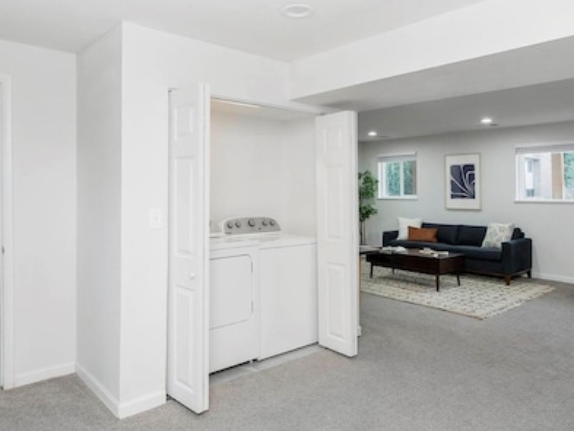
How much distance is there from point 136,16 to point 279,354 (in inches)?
103

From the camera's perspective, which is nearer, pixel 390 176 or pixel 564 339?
pixel 564 339

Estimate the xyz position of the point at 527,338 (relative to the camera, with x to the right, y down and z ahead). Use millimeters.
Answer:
(2199, 1124, 4220)

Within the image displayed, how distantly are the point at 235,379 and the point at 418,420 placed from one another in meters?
1.29

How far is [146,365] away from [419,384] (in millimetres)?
1834

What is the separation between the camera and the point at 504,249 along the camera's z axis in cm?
663

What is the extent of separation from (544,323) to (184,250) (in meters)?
3.82

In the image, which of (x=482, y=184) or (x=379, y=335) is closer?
(x=379, y=335)

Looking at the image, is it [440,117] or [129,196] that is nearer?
[129,196]

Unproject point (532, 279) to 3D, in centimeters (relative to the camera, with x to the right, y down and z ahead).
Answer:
(373, 99, 708)

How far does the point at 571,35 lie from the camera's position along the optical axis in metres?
2.25

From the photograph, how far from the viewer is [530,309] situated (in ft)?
17.3

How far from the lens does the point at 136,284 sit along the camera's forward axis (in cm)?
285

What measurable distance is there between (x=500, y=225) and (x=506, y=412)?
5116 millimetres

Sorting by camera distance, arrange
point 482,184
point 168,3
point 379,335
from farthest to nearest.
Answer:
point 482,184, point 379,335, point 168,3

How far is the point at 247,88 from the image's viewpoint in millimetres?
3446

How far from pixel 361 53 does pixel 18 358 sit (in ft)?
10.2

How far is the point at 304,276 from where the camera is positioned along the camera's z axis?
13.0 ft

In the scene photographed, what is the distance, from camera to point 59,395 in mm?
3007

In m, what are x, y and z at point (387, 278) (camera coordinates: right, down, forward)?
(1.55, 0.98, 7.17)

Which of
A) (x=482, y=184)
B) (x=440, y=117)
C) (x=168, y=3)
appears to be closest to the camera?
(x=168, y=3)

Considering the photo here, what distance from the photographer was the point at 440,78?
119 inches

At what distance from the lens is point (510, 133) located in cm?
757
